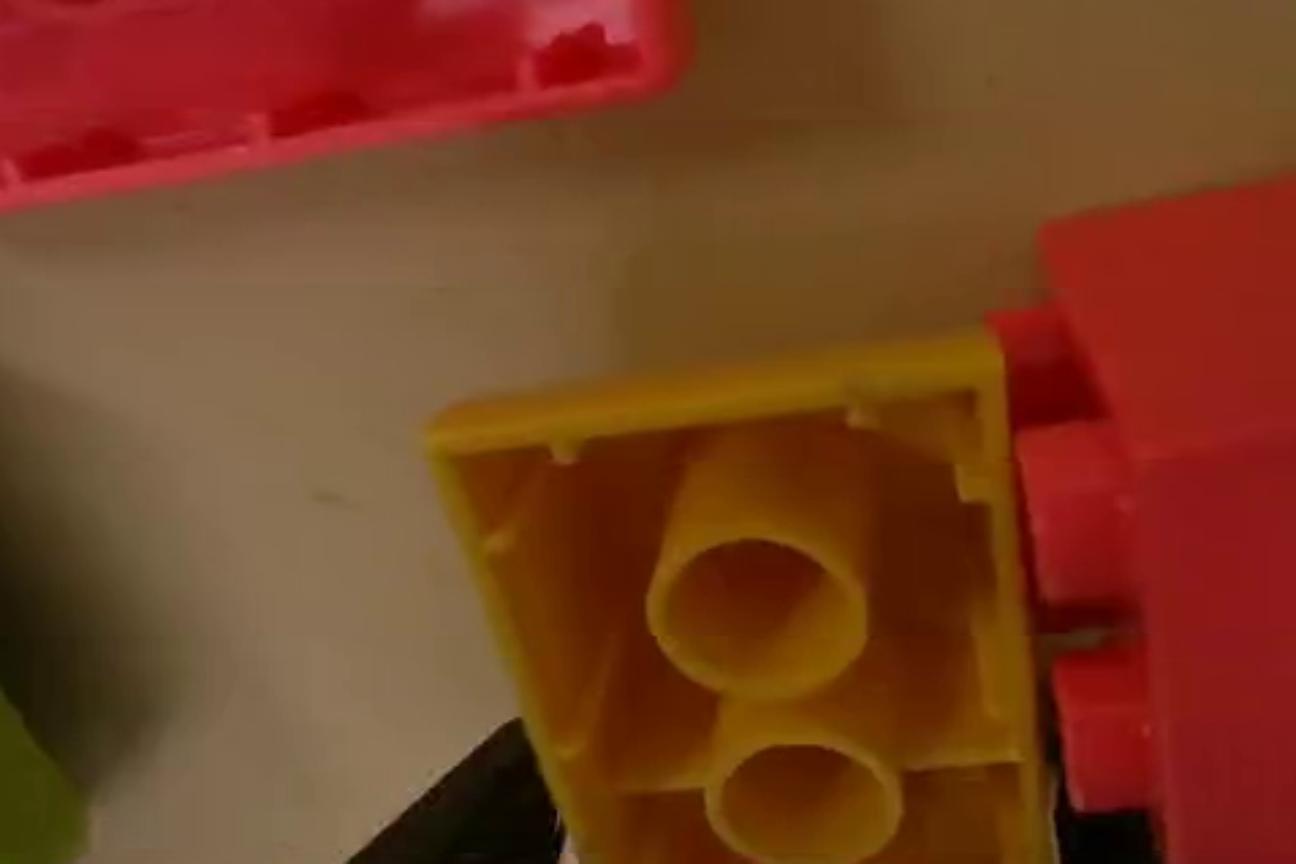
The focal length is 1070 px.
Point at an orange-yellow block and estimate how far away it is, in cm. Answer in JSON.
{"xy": [751, 571], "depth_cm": 6.9}
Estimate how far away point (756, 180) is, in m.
0.074
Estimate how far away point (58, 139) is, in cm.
7.1
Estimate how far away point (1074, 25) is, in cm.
6.9
